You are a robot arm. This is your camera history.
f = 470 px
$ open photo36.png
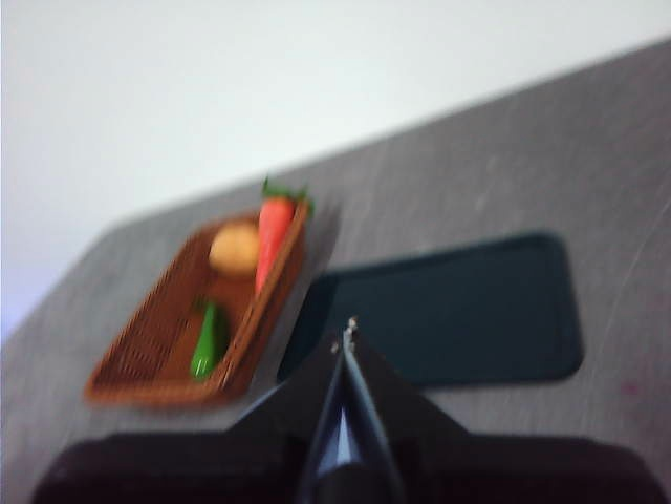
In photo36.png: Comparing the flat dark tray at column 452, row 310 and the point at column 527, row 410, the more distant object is the flat dark tray at column 452, row 310.
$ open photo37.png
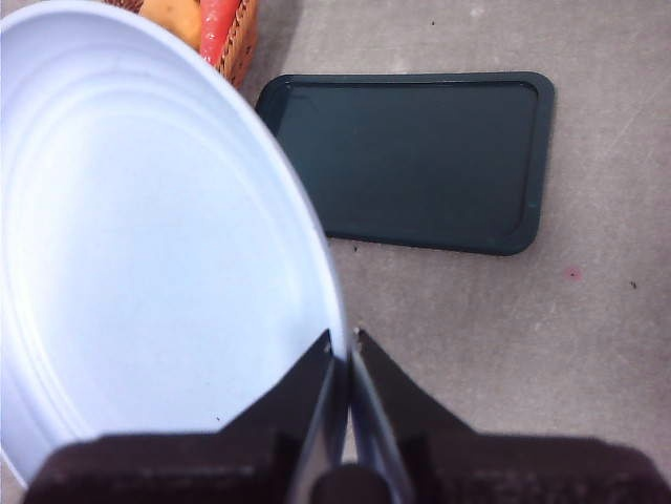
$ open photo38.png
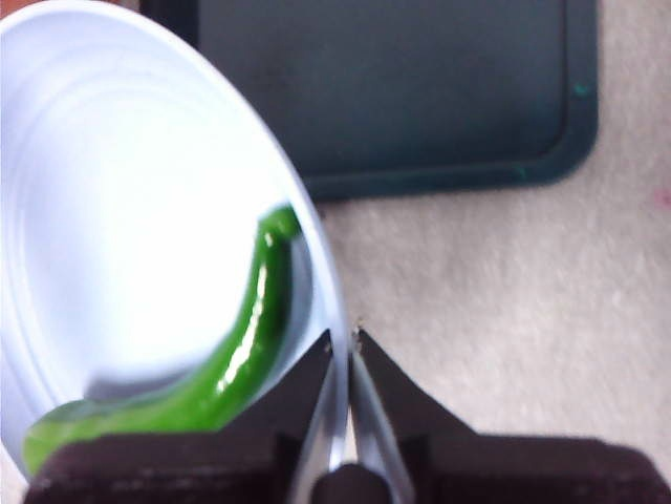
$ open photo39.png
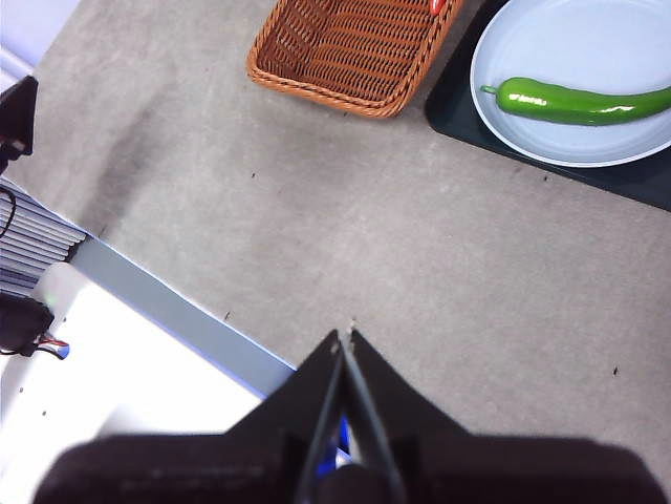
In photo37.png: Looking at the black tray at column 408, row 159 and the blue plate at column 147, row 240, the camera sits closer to the blue plate.
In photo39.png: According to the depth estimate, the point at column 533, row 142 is 415 mm from the camera.
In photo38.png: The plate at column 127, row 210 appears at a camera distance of 174 mm.
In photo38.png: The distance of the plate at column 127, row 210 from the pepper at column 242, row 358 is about 72 mm.
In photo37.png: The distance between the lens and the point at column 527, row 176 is 362 mm.
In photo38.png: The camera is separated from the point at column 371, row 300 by 247 mm.
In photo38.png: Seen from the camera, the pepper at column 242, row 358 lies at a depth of 150 mm.
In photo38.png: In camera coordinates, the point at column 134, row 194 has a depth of 171 mm.
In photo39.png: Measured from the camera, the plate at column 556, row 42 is 432 mm away.
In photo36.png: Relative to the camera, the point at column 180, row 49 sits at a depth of 744 mm.
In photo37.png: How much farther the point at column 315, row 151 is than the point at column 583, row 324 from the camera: 113 mm.
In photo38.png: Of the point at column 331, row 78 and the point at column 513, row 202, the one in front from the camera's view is the point at column 513, row 202.
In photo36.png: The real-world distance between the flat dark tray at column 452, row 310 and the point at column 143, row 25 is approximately 646 mm.
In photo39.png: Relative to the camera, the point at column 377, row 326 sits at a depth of 423 mm.
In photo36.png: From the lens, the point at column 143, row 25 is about 730 mm away.
